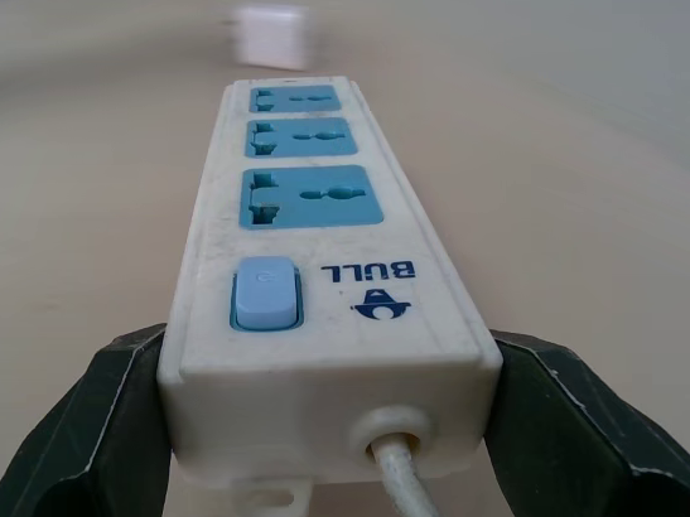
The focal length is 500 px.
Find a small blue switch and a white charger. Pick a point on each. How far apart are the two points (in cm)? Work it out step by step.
Small blue switch: pixel (265, 295), depth ≈ 8.6 cm
White charger: pixel (329, 343), depth ≈ 8.1 cm
Offset across the image ≈ 1.3 cm
Depth offset = 8.6 − 8.1 = 0.5 cm
Straight-line distance = √(offset across the image² + depth offset²) = √(1.3² + 0.5²) = 1.4 cm
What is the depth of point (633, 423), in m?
0.062
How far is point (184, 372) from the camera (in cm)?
7.6
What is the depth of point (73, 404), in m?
0.066
